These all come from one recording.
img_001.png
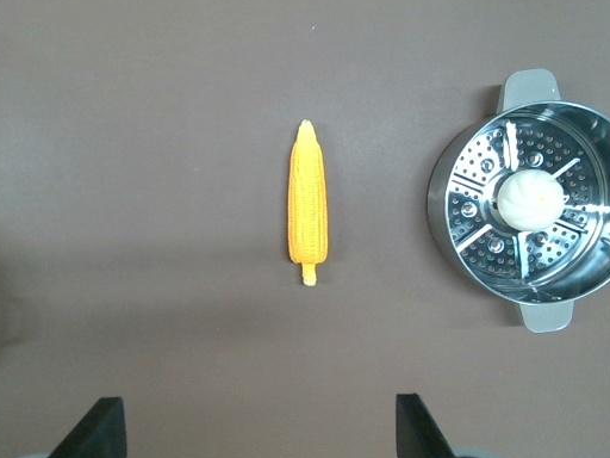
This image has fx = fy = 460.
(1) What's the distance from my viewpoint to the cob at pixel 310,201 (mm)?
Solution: Roughly 570 mm.
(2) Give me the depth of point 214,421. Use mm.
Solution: Its depth is about 635 mm.
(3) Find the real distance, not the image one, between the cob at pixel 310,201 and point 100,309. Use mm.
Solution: Just about 324 mm.
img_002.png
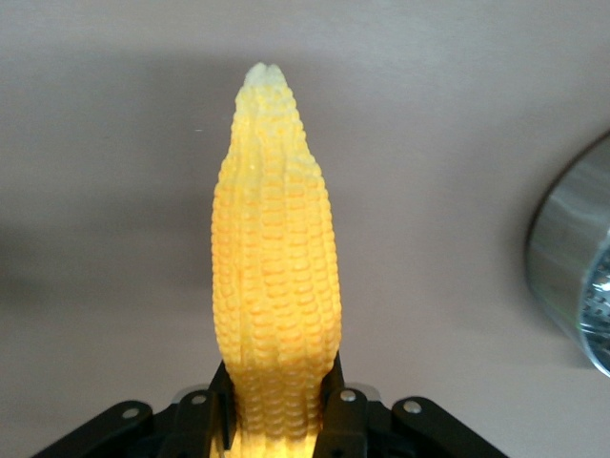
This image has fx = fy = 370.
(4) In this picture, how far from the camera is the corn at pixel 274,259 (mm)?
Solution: Somewhere near 119 mm.
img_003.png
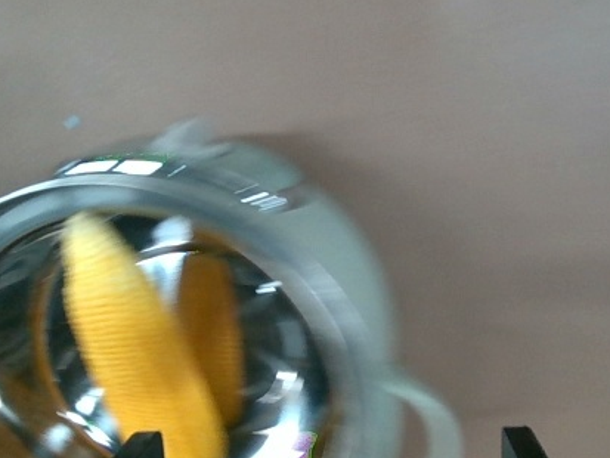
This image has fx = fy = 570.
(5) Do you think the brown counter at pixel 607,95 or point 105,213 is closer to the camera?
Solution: Point 105,213, by the look of it.
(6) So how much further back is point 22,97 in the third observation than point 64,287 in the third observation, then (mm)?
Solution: 77 mm behind.
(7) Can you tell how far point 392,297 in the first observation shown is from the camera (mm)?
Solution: Depth: 622 mm.
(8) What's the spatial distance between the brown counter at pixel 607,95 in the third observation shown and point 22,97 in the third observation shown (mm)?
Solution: It's about 376 mm.
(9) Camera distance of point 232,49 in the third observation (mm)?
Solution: Roughly 366 mm.
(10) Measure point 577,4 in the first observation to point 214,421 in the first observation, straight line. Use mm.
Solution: It comes to 726 mm.
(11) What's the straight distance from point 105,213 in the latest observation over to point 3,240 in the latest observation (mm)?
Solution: The distance is about 49 mm.
